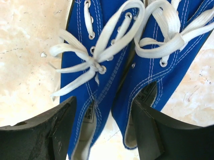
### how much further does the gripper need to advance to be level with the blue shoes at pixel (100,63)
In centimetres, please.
2.6 centimetres forward.

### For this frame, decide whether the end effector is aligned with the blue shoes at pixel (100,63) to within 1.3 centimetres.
No.

